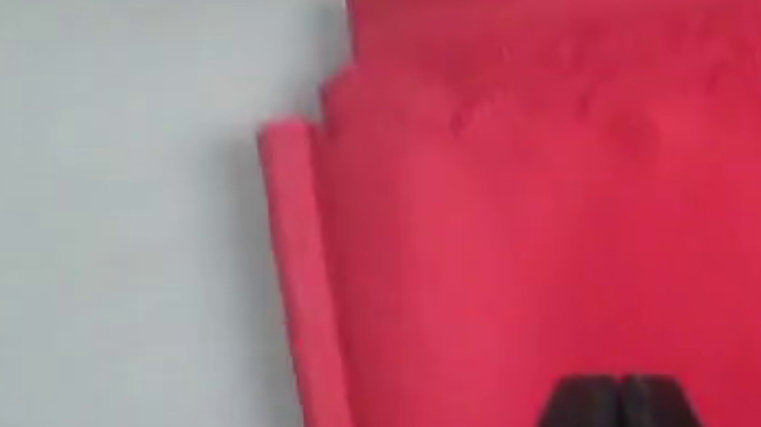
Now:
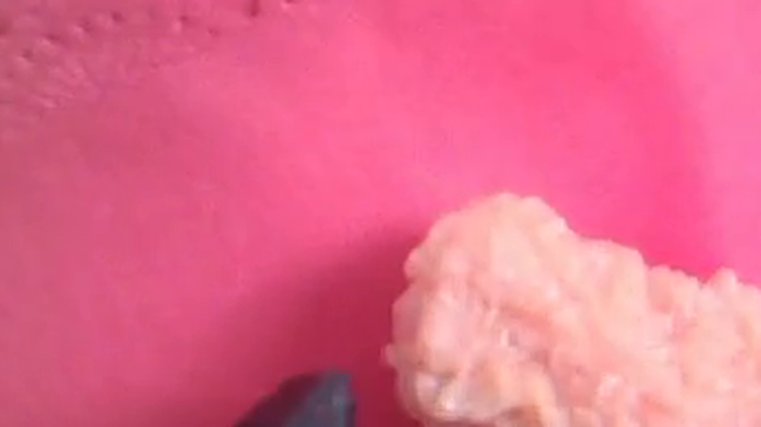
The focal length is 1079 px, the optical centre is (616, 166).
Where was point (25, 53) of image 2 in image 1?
[754, 65]
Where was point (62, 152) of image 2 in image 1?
[756, 108]
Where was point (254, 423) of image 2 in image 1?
on the gripper
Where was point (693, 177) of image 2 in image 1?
out of view
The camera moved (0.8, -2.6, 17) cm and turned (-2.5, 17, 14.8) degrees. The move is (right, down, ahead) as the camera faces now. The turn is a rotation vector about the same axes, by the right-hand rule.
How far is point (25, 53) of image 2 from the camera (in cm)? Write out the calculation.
Same point in image 1: (754, 65)
Lens distortion: too large to triangulate
Depth by eye ≈ 12.6 cm
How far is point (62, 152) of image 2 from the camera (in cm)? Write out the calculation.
Same point in image 1: (756, 108)
Lens distortion: small
Without the rotation = (756, 108) rotated by (2.5, -17, -14.8) degrees = (411, 68)
Disparity in x = 411 − 62 = 349 px
Pixels from centre = 411 − 616 = -205 px
Depth = (focal length × move right − pixels from centre × move ahead) ÷ disparity = (1079 × 0.8 − (-205) × 17) ÷ 349 = (863.2 − (-3485)) ÷ 349 = 4348.2 ÷ 349 = 12.5 cm
